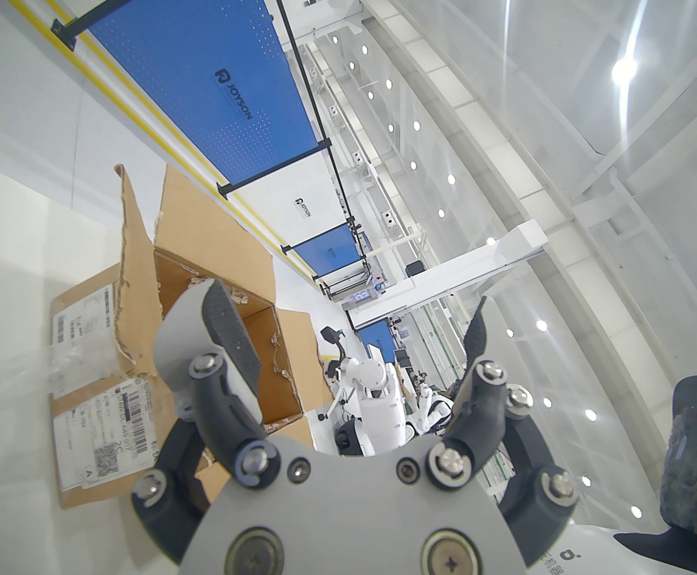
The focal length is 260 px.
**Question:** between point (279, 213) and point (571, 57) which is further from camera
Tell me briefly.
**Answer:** point (571, 57)

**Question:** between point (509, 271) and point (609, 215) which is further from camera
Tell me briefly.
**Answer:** point (509, 271)

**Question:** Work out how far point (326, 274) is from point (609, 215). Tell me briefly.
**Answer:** Around 5.3 meters.

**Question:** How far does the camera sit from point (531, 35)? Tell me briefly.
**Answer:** Looks like 4.4 meters.

